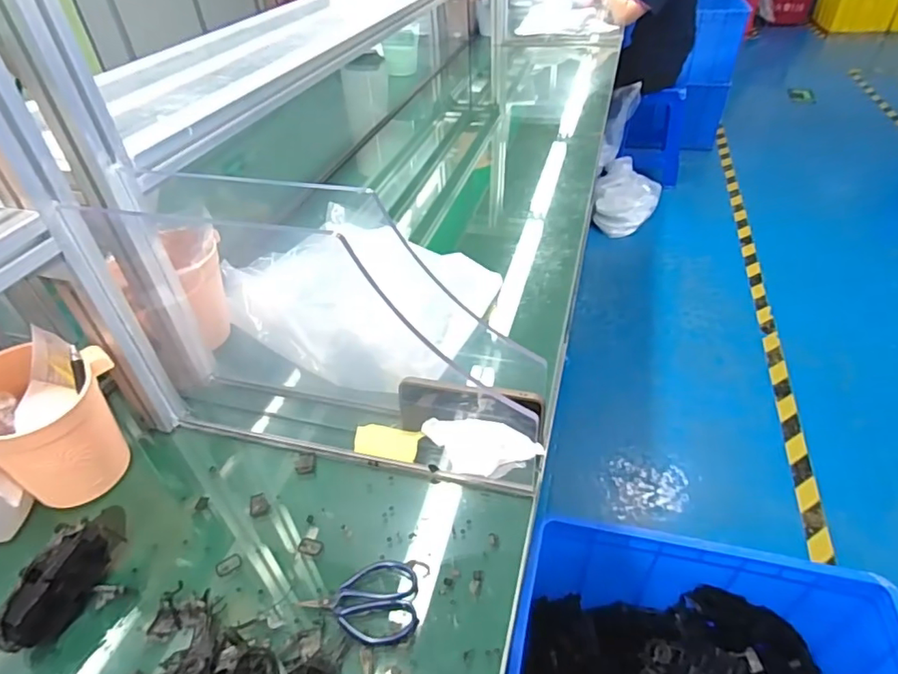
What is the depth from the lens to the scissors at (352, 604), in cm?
50.2
